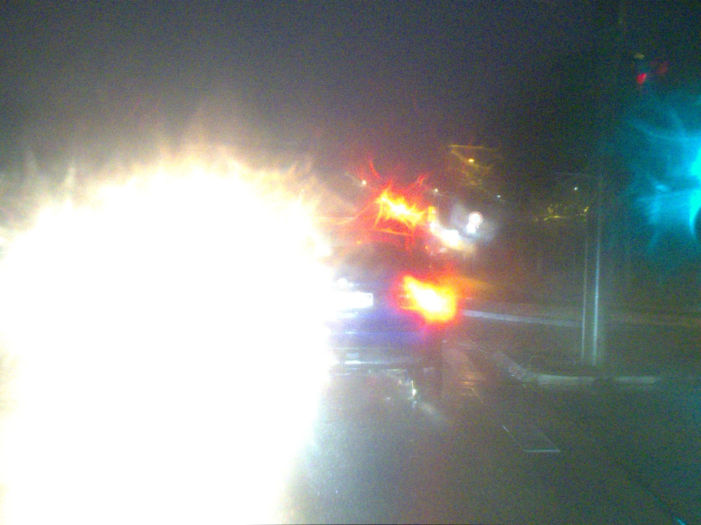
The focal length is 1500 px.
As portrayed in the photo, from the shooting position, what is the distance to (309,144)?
12.4 m

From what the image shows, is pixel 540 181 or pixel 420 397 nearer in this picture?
pixel 420 397

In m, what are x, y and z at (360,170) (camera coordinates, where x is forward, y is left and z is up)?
(12.33, -0.09, 0.75)

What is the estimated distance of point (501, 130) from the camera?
65273 millimetres

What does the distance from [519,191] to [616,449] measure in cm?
5503

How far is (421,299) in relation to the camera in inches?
487

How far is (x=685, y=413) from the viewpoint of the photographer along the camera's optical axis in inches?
508

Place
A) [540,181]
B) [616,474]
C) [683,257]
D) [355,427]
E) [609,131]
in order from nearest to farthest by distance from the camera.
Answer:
[616,474] → [355,427] → [609,131] → [683,257] → [540,181]

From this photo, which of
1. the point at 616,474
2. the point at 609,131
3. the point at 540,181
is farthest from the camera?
the point at 540,181

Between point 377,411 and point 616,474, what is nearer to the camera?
point 616,474

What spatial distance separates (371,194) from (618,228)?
16.6 ft

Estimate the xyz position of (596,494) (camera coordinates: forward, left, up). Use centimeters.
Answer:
(876, -144, -135)

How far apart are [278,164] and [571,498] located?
4587 mm

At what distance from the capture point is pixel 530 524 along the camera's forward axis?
26.2ft

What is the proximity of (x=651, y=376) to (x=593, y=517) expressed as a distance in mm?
7997

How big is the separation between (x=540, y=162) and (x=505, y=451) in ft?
182

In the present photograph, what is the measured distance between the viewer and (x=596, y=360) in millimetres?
16796

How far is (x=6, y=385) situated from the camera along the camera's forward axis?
1479 centimetres

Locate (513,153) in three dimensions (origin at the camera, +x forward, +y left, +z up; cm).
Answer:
(6530, -710, 474)

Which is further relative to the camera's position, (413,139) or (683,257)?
(683,257)

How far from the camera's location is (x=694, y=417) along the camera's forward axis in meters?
12.6

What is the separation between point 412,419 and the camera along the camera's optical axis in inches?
485

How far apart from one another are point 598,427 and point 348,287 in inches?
91.0
